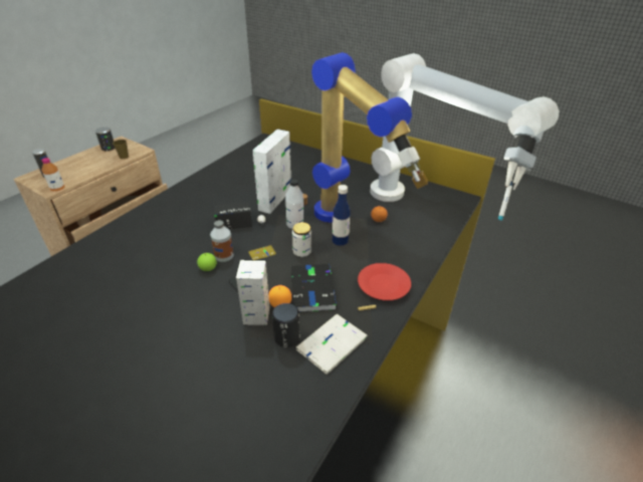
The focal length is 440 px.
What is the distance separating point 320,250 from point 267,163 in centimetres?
38.3

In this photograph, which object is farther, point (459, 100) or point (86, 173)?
point (86, 173)

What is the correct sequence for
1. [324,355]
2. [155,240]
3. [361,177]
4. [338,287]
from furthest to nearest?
1. [361,177]
2. [155,240]
3. [338,287]
4. [324,355]

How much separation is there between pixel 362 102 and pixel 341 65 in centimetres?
14.0

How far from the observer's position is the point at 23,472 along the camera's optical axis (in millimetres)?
962

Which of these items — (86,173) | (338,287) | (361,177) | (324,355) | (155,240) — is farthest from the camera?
(86,173)

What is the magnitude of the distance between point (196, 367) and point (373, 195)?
1.025 meters

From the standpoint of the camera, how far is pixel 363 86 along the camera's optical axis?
1347 mm

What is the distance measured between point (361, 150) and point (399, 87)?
22.01 inches

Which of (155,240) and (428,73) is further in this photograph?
(155,240)

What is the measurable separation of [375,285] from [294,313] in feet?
1.150

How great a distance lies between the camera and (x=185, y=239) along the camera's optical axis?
1.616 meters

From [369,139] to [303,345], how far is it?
1134mm

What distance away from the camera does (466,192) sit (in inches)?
74.73

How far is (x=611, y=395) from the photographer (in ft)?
6.946

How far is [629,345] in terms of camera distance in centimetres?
235.2

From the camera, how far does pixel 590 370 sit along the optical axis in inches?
87.74

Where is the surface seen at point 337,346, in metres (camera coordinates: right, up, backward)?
(0.044, -0.298, -1.225)

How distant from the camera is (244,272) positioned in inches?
47.11

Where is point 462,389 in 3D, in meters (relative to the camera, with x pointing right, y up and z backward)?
(0.691, -0.726, -2.133)

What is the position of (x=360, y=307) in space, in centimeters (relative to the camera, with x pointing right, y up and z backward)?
(12.0, -20.7, -134.7)

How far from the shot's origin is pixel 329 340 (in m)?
1.241
